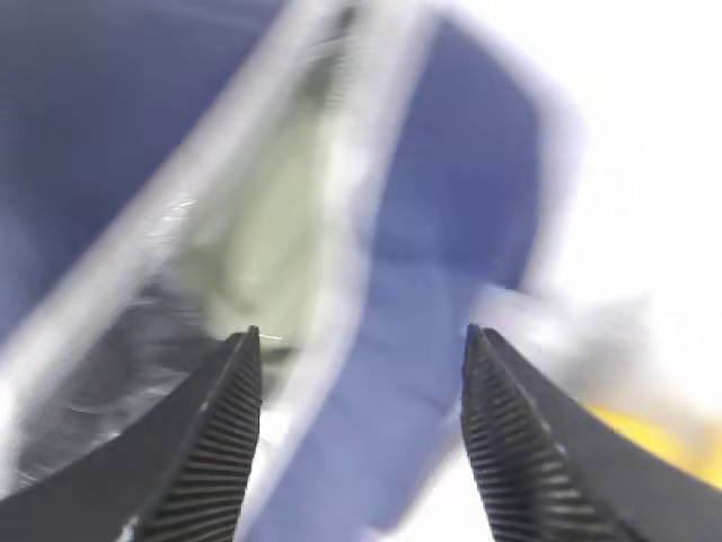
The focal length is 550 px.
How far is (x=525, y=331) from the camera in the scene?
254 mm

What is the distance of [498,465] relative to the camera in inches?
3.78

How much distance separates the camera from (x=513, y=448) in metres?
0.087

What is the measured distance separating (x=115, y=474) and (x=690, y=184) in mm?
217

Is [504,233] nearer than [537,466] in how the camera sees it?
No

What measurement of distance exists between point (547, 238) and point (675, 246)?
0.050 meters

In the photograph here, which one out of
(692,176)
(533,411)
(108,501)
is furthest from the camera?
(692,176)

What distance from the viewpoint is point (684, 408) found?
211mm

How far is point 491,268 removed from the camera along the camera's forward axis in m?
0.263

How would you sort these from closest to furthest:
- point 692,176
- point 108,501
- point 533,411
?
point 108,501 → point 533,411 → point 692,176

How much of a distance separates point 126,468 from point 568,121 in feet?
0.736

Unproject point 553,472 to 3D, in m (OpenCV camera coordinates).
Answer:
(0.024, 0.028, 0.071)

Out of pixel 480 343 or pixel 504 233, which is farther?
pixel 504 233

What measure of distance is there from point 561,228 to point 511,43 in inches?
3.55

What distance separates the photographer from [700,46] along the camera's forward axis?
208mm

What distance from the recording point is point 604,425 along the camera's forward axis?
8.2cm

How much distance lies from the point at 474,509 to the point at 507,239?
133 mm

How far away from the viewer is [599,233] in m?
0.234

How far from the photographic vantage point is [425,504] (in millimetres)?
290

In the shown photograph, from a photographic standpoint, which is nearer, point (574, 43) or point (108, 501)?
point (108, 501)

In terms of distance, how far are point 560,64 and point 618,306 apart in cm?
10.7

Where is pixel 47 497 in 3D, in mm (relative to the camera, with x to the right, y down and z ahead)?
(-36, 28, 64)

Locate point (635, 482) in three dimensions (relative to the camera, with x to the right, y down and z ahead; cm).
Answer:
(3.2, 2.8, 6.6)
